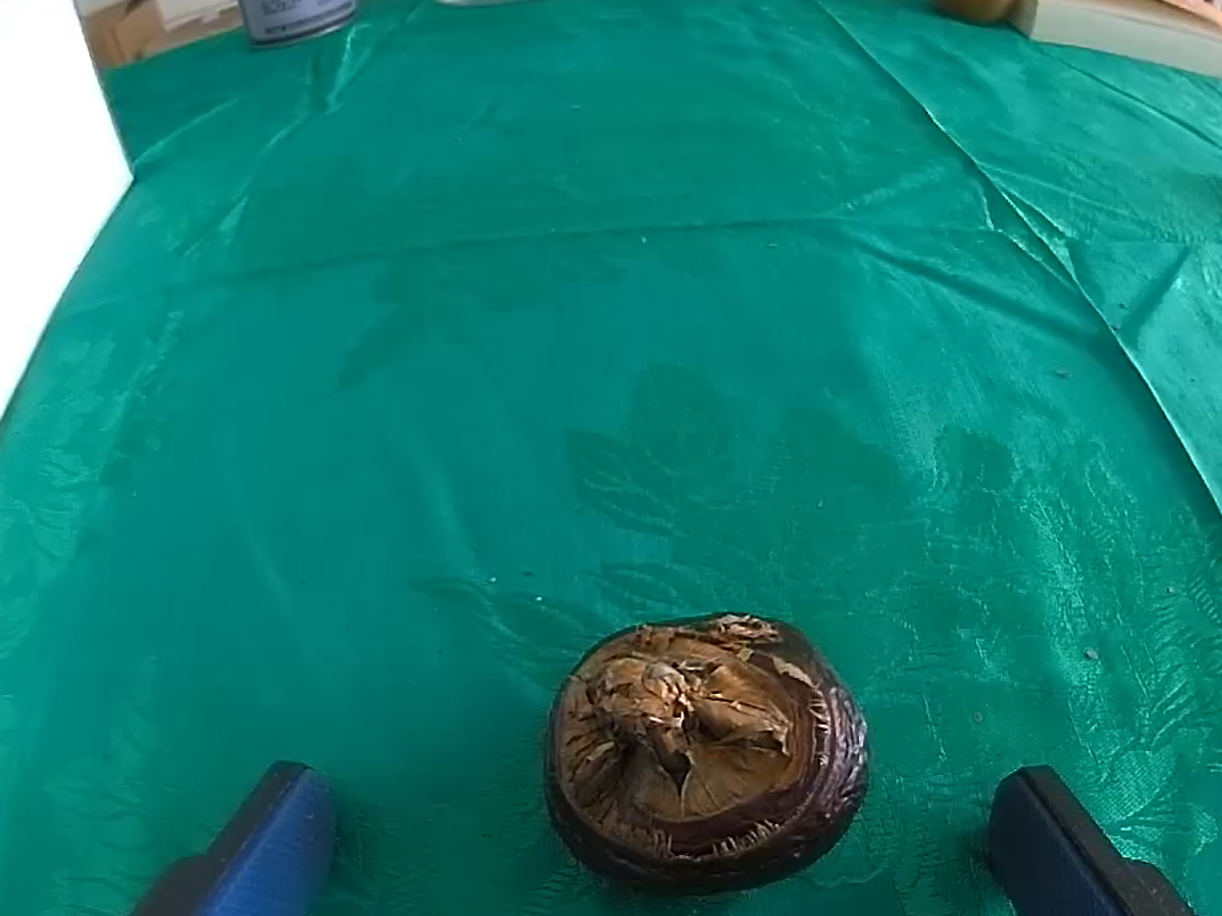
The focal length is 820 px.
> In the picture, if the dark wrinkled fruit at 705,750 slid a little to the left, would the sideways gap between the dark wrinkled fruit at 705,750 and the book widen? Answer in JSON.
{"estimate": "yes"}
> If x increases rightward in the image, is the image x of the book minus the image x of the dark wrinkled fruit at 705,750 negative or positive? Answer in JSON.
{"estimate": "positive"}
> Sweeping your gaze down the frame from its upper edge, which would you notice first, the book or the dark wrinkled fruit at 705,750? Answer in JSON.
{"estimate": "the book"}
